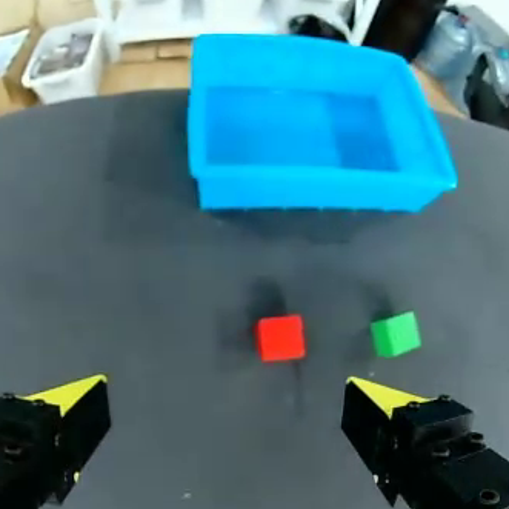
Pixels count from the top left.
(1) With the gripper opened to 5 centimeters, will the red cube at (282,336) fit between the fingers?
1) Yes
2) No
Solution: 1)
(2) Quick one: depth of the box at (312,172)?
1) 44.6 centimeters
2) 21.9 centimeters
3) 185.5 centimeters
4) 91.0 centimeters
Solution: 2)
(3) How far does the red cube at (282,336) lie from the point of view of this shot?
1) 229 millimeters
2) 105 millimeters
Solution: 1)
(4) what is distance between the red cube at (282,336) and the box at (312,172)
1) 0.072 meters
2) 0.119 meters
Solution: 2)
